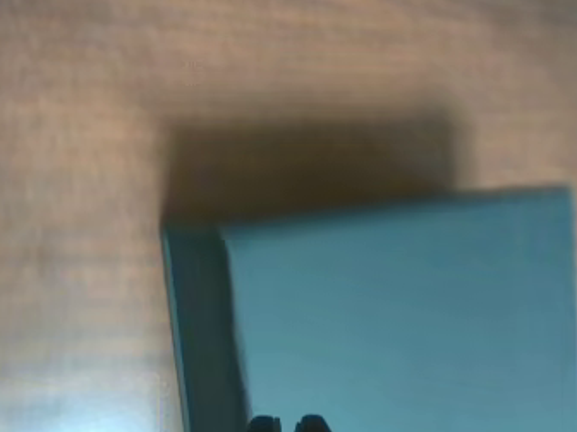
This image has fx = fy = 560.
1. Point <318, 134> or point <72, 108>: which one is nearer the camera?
Point <72, 108> is nearer the lens.
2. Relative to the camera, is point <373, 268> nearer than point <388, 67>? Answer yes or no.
yes
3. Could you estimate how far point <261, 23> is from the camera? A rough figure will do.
30 centimeters or so.
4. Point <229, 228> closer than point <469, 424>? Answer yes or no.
yes
